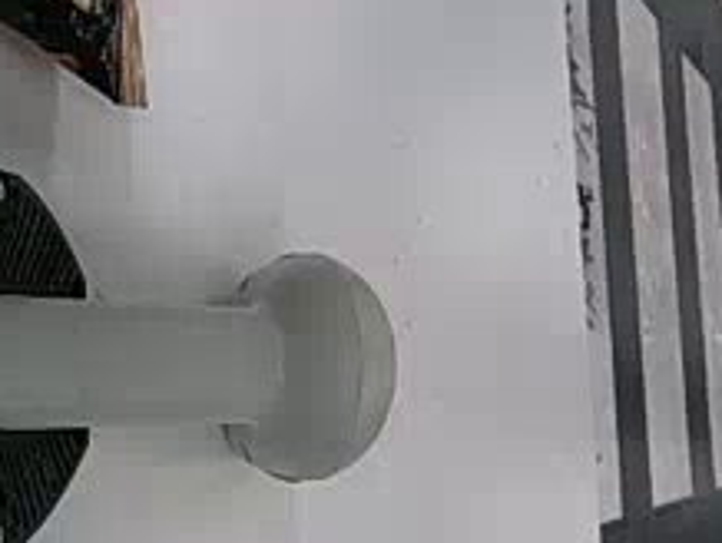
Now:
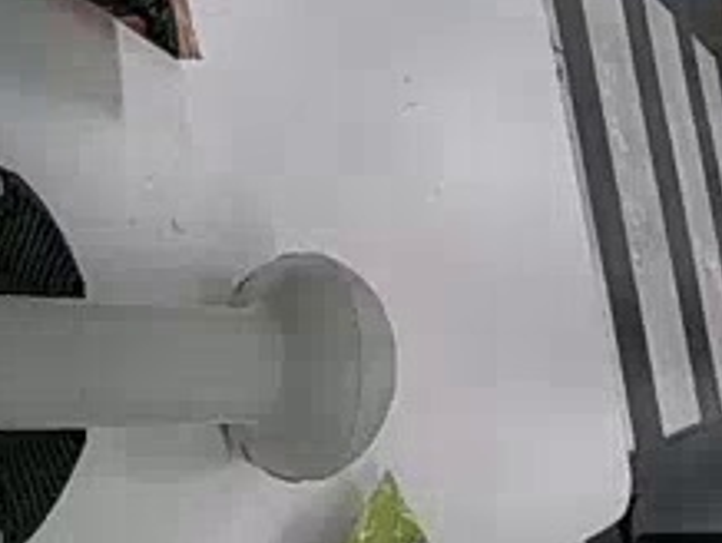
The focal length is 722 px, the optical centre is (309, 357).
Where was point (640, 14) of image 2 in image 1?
[678, 82]
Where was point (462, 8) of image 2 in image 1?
[478, 72]
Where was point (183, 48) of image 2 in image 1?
[126, 93]
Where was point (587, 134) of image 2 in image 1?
[611, 194]
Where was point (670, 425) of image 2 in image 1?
[661, 496]
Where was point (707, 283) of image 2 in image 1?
[714, 356]
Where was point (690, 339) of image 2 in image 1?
[691, 411]
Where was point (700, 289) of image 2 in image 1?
[706, 362]
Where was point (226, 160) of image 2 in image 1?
[178, 223]
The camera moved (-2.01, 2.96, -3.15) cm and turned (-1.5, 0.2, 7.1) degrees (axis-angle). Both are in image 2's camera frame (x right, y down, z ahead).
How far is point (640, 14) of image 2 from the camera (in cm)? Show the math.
In image 1: (678, 82)
Lens distortion: small
Without the rotation = (678, 82) rotated by (1.5, -0.2, -7.1) degrees = (641, 17)
Parallax in y = 17 - 14 = 3 px, too small to triangulate
Depth ~ 359.4 cm
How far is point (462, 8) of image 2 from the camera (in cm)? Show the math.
In image 1: (478, 72)
Lens distortion: small
Without the rotation = (478, 72) rotated by (1.5, -0.2, -7.1) degrees = (439, 31)
Parallax in x = 439 - 462 = -23 px
Pixels from centre = 439 - 309 = 130 px
Depth = (focal length * move right - pixels from centre * move ahead) / parallax = (722 * (-2.01) - 130 * (-3.15)) / (-23) = (-1451.22 - (-409.5)) / (-23) = -1041.72 / (-23) = 45.3 cm
